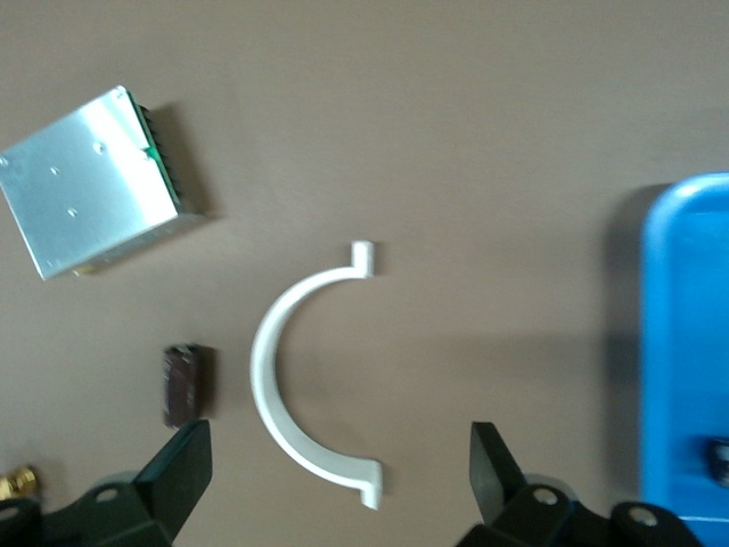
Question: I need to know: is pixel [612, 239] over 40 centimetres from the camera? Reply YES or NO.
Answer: NO

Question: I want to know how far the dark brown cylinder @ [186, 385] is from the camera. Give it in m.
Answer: about 0.346 metres

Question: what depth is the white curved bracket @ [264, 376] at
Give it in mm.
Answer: about 337 millimetres

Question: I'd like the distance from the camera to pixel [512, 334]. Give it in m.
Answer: about 0.319 metres

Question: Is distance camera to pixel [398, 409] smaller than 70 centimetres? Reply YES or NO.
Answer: YES

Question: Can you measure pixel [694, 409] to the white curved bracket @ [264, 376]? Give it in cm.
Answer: about 30.6 centimetres

